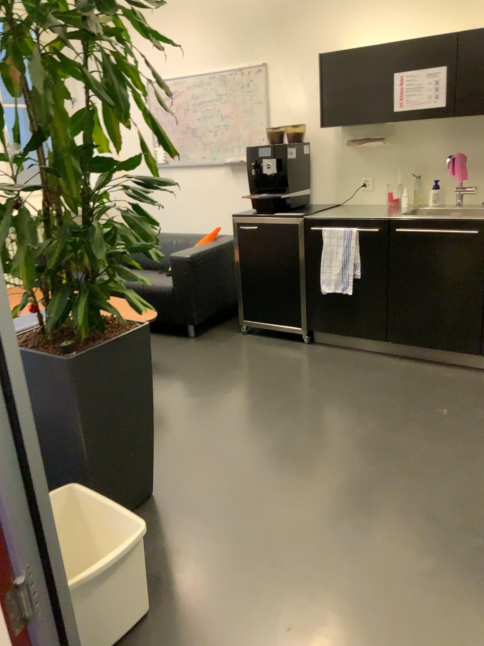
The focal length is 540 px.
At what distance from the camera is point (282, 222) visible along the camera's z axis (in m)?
3.57

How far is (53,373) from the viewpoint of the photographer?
5.80 ft

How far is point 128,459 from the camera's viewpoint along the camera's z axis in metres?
2.07

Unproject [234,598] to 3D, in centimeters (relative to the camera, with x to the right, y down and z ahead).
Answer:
(-2, 89, 170)

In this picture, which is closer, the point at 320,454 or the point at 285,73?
the point at 320,454

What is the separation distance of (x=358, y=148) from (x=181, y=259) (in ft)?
4.88

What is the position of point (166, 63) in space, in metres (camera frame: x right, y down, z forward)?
(-0.60, -2.02, 4.30)

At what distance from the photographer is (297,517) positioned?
80.4 inches

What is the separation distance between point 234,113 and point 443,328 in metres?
2.33

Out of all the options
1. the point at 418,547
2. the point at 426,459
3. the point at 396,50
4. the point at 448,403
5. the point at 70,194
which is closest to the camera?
the point at 70,194

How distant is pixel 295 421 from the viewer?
2756mm

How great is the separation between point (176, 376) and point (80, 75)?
6.88 feet

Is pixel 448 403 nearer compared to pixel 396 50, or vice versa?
pixel 448 403

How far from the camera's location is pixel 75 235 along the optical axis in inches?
67.8

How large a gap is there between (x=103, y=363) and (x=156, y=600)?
2.58 ft

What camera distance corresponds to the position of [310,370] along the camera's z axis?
3365 millimetres

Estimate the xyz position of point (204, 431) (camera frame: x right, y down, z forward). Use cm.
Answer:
(-19, 59, 272)

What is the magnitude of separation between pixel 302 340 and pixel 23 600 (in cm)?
276

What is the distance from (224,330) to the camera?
4.25 m

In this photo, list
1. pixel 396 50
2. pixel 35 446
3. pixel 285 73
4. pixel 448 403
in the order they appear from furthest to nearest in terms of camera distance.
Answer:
1. pixel 285 73
2. pixel 396 50
3. pixel 448 403
4. pixel 35 446

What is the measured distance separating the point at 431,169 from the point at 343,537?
8.26 feet

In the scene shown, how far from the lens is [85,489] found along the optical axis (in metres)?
1.83

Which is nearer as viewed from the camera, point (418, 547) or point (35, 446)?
point (35, 446)
